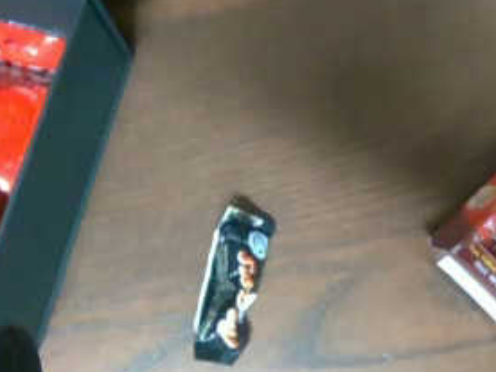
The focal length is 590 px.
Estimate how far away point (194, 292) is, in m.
0.33
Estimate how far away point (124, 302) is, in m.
0.33
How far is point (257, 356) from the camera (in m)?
0.32
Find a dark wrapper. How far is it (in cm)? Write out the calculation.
Pixel: (239, 250)
Edge pixels: (214, 360), (249, 208)
Size in pixels = sqrt((249 - 214)**2 + (360 - 208)**2) = 156 px
True size ~ 8.3 cm
Depth = focal length * true size / size in pixels = 590 * 8.3 / 156 = 31.4 cm
